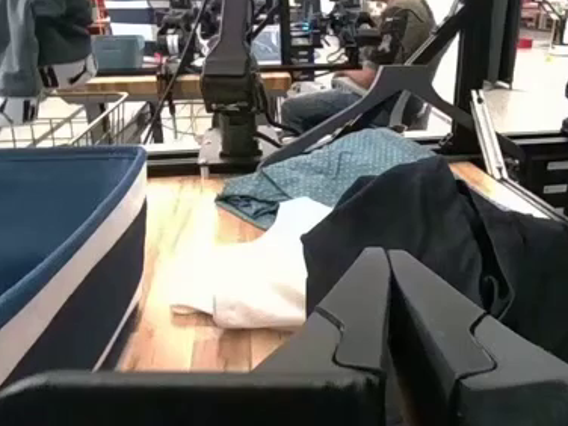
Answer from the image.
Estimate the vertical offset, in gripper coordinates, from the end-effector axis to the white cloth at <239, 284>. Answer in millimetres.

down: 185 mm

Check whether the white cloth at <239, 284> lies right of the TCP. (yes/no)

no

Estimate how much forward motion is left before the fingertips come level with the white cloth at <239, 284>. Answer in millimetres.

approximately 318 mm

